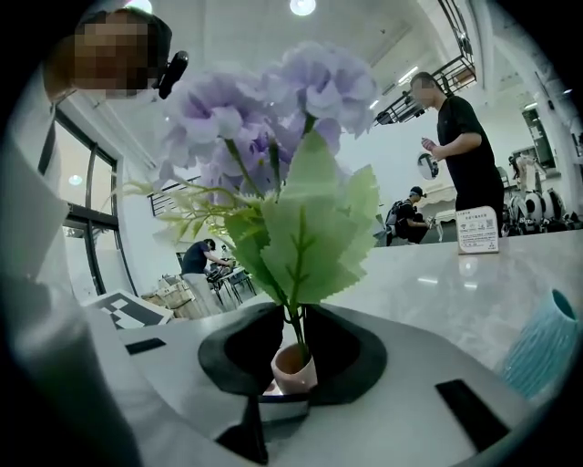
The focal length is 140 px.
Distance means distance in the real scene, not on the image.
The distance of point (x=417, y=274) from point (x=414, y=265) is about 52 millimeters.
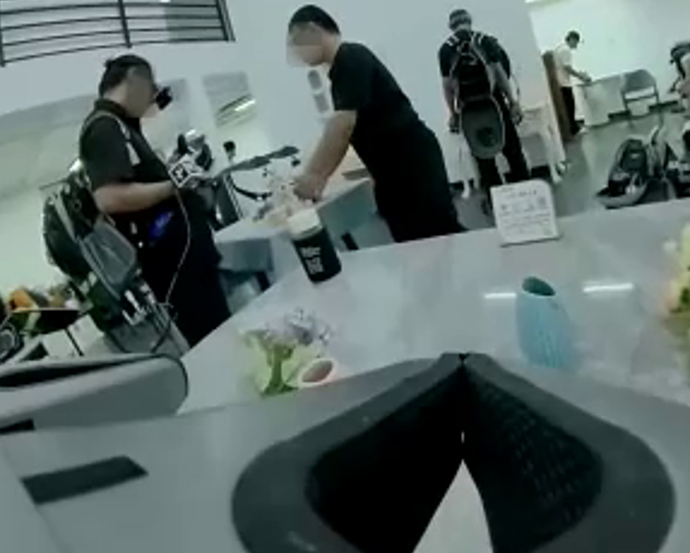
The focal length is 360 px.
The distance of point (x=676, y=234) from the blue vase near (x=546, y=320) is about 377 millimeters.
